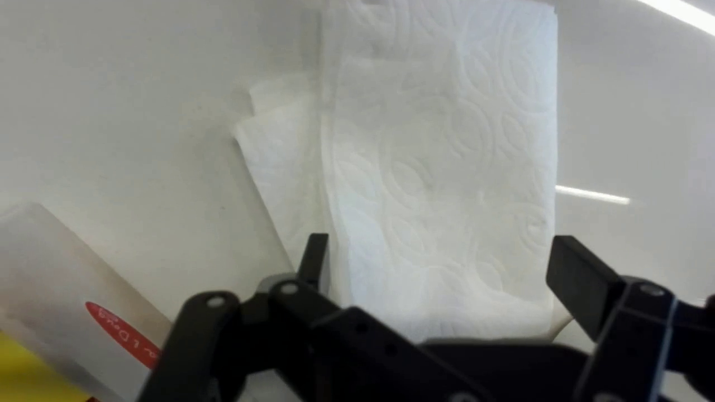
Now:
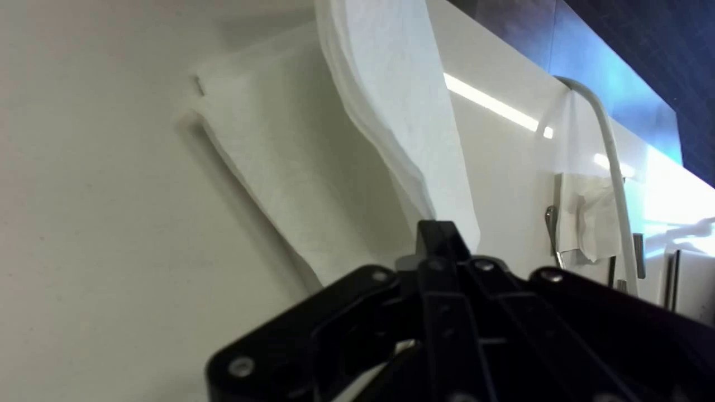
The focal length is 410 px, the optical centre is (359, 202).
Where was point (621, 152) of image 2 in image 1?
out of view
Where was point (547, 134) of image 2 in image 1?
out of view
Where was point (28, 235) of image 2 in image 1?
[273, 197]
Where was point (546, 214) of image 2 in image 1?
out of view
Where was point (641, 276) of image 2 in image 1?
out of view
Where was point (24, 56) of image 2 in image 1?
[275, 50]
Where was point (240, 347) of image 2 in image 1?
on the gripper
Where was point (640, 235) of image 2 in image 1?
out of view
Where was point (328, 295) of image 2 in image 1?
on the gripper
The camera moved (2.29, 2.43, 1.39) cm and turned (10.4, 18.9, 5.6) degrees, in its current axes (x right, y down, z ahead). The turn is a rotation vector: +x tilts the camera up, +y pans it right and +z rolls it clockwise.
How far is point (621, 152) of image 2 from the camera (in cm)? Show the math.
Match in image 1: out of view, so can't triangulate
Estimated depth: about 49.0 cm
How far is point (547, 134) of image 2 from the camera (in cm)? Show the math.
Match in image 1: out of view, so can't triangulate
Estimated depth: about 38.8 cm
